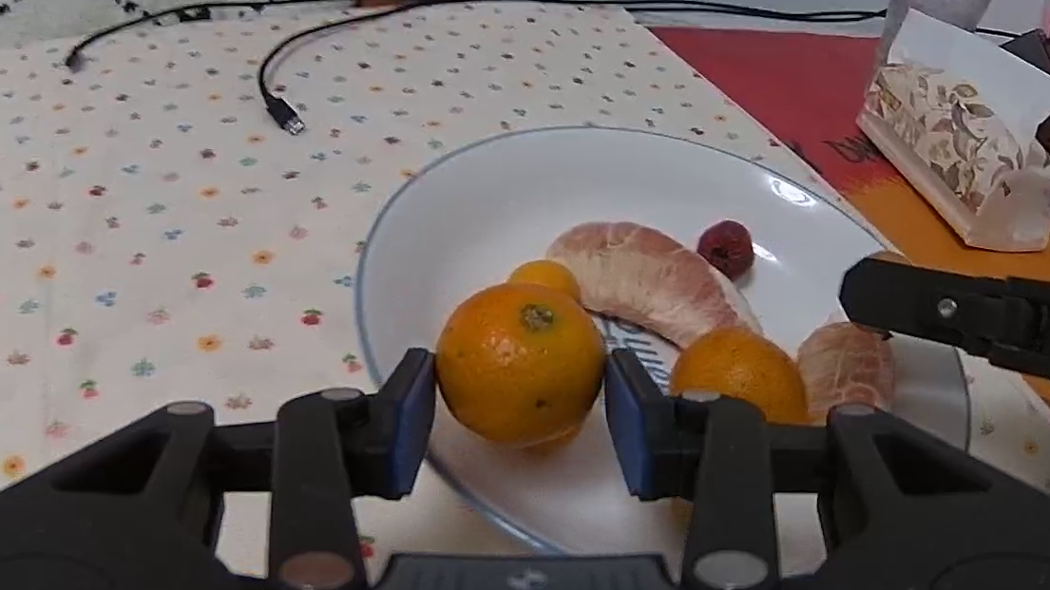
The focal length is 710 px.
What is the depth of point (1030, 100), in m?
0.346
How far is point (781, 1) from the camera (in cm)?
98.5
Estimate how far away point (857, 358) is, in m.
0.219
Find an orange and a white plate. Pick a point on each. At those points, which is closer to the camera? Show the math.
Orange: pixel (519, 352), depth ≈ 13.8 cm
White plate: pixel (486, 207), depth ≈ 26.4 cm
Compare the depths: 13.8 < 26.4
Closer: orange
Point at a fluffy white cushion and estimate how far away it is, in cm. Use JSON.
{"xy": [11, 1], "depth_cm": 57.2}
